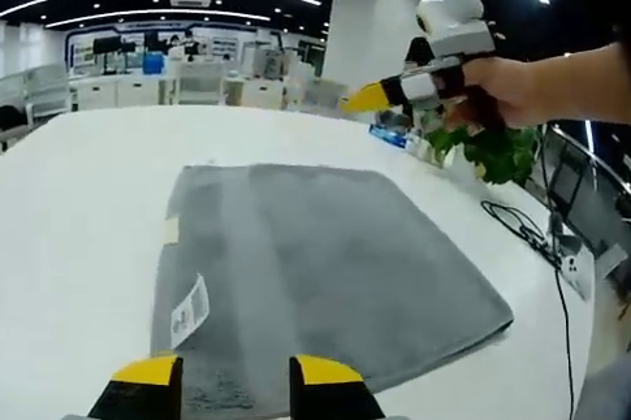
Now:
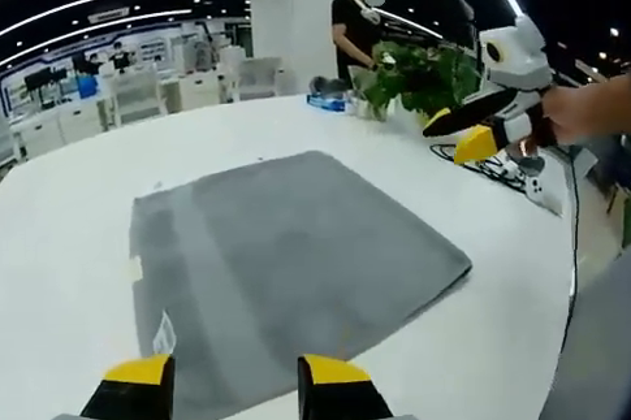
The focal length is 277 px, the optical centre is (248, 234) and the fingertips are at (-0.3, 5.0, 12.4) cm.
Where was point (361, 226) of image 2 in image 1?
[413, 254]
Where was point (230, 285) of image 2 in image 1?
[274, 276]
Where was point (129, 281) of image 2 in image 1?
[161, 242]
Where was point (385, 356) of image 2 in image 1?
[423, 390]
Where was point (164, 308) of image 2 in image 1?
[200, 273]
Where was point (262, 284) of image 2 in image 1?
[308, 284]
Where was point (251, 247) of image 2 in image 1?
[300, 244]
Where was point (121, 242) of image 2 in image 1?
[160, 204]
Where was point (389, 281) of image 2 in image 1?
[436, 315]
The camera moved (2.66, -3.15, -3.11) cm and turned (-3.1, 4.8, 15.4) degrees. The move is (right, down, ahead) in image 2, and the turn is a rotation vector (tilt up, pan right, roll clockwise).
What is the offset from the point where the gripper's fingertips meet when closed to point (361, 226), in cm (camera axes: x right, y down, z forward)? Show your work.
Match in image 1: (413, 254)
Lens distortion: too large to triangulate
Estimated depth ≈ 33.8 cm
Right of the camera ≈ 14.5 cm
Down from the camera ≈ -1.0 cm
Offset = (right, down, depth) − fingertips = (14.5, -1.0, 33.8) − (-0.3, 5.0, 12.4) = (14.8, -6.0, 21.4) cm
Would closing now pinch that exact spot? no
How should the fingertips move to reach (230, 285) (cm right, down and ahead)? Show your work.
Match in image 1: (274, 276)
Lens distortion: small
With the camera's turn undone = (274, 276) rotated by (3.1, -4.8, -15.4) degrees = (259, 256)
Shift in x = 259 − 230 = 29 px
Pixels from centre = 259 − 248 = 11 px
Depth = (focal length × move right − pixels from centre × move ahead) ÷ shift = (277 × 2.66 − 11 × (-3.11)) ÷ 29 = (736.82 − (-34.21)) ÷ 29 = 771.03 ÷ 29 = 26.6 cm
Right of the camera = (x − centre x) × depth ÷ focal length = (230 − 248) × 26.6 ÷ 277 = -1.7 cm
Down from the camera = (y − centre y) × depth ÷ focal length = (285 − 234) × 26.6 ÷ 277 = 4.9 cm
Offset = (right, down, depth) − fingertips = (-1.7, 4.9, 26.6) − (-0.3, 5.0, 12.4) = (-1.4, -0.1, 14.2) cm
Would closing now pinch that exact spot? no
